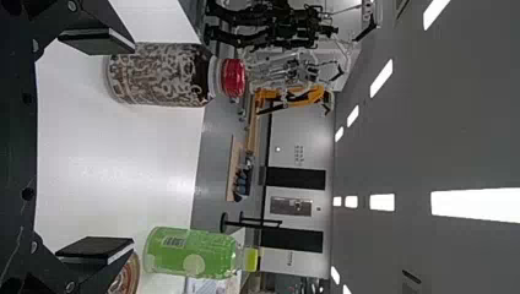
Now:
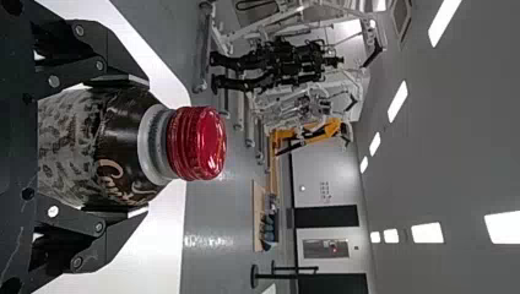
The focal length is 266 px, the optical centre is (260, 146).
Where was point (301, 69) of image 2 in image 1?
[295, 33]
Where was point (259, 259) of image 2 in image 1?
[229, 208]
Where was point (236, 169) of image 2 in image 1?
[218, 123]
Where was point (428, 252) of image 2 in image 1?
[379, 219]
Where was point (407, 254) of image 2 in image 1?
[362, 218]
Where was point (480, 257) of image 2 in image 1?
[419, 225]
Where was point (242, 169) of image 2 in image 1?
[223, 123]
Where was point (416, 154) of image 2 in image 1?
[387, 131]
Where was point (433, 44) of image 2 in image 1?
[425, 27]
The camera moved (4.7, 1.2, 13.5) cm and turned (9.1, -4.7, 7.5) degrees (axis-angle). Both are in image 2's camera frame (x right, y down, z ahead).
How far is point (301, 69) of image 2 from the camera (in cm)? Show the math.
Same point in image 1: (295, 33)
Lens distortion: small
Without the rotation = (295, 33) rotated by (-9.1, 4.7, -7.5) degrees = (303, 74)
Disparity in y = 74 - 69 = 5 px, too small to triangulate
Depth ≈ 257.3 cm
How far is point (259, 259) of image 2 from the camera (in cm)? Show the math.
Same point in image 1: (229, 208)
Lens distortion: small
Without the rotation = (229, 208) rotated by (-9.1, 4.7, -7.5) degrees = (261, 256)
Disparity in y = 256 - 259 = -3 px, too small to triangulate
Depth ≈ 442.9 cm
